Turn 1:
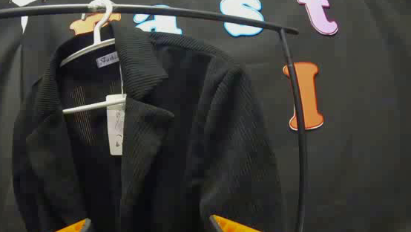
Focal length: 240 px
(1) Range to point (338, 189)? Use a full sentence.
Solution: From the viewpoint of this photo, point (338, 189) is 84.3 cm away.
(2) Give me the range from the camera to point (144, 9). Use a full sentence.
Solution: Relative to the camera, point (144, 9) sits at a depth of 35.9 cm.
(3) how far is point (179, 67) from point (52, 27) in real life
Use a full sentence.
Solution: A straight line from point (52, 27) to point (179, 67) would be 117.7 cm long.
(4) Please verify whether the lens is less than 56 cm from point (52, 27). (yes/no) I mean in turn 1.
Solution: no
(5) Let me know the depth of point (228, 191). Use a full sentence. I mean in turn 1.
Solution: From the lens, point (228, 191) is about 20.9 cm away.
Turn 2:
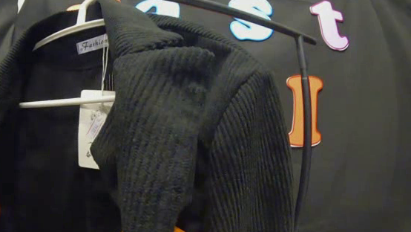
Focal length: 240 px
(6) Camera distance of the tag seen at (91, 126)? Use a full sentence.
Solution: By my estimate, the tag seen at (91, 126) is 23.4 cm from the camera.
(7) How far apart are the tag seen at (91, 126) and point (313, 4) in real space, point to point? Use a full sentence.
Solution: The vector from the tag seen at (91, 126) to point (313, 4) has a length of 109.0 cm.
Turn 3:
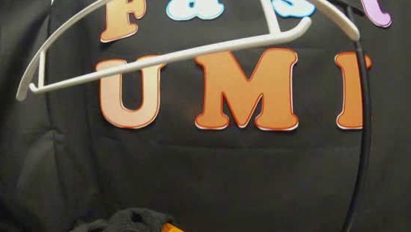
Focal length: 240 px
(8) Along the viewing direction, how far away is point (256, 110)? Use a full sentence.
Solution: In camera coordinates, point (256, 110) has a depth of 78.5 cm.
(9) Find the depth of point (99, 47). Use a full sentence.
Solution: By my estimate, point (99, 47) is 95.8 cm from the camera.
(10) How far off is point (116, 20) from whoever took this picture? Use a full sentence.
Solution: The estimated depth of point (116, 20) from the camera is 95.8 cm.
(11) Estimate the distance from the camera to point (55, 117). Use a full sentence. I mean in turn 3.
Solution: Measured from the camera, point (55, 117) is 88.6 cm away.
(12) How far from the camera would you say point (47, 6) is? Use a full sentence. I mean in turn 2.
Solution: The range from the camera to point (47, 6) is 90.7 cm.
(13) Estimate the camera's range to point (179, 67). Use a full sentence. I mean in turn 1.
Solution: The z-distance from the camera to point (179, 67) is 26.2 cm.
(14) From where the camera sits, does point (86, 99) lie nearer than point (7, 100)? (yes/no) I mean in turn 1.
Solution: yes
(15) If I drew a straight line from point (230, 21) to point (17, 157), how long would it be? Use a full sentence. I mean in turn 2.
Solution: Going straight from point (230, 21) to point (17, 157) covers 91.6 cm.
